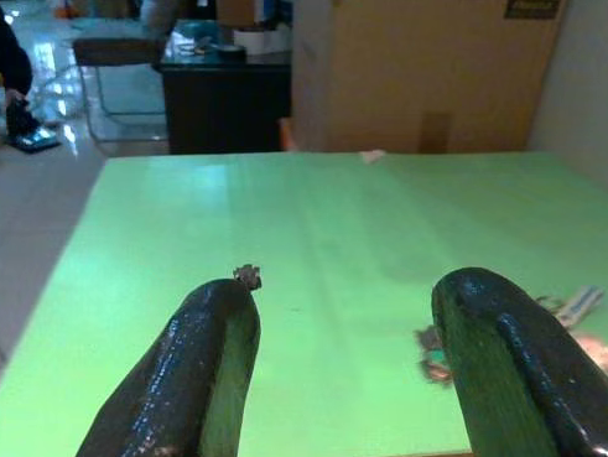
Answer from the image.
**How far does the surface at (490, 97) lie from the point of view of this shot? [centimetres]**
75.3 centimeters

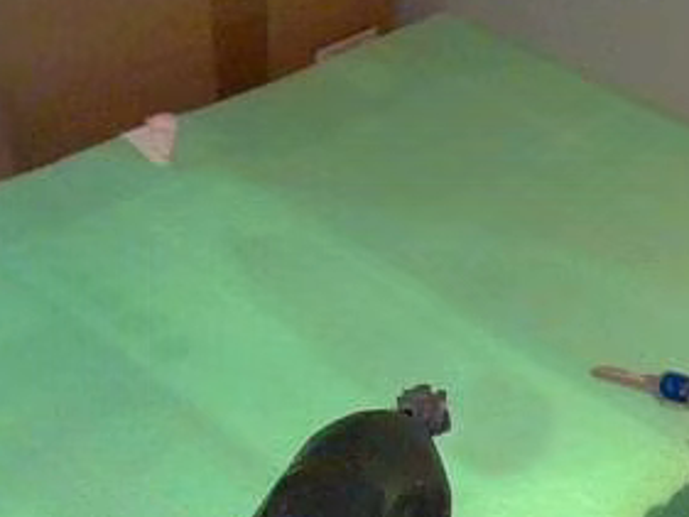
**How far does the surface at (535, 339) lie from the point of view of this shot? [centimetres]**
45.3 centimeters

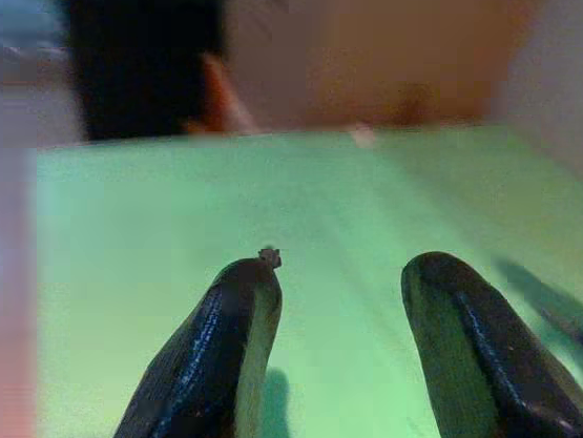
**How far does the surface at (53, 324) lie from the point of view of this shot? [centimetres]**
27.3 centimeters

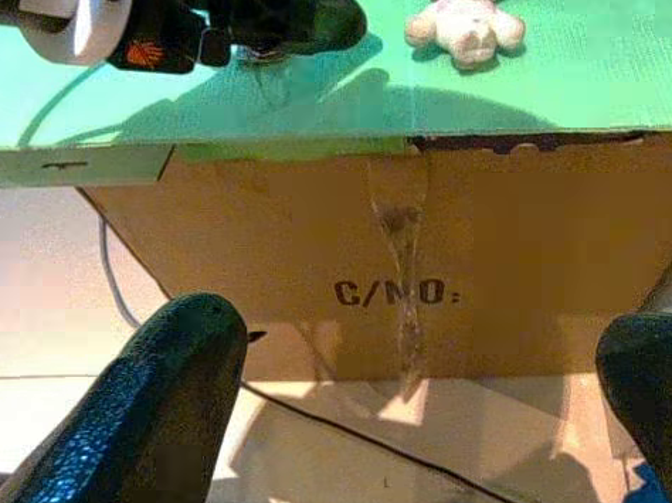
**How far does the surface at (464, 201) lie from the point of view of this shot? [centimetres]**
43.7 centimeters

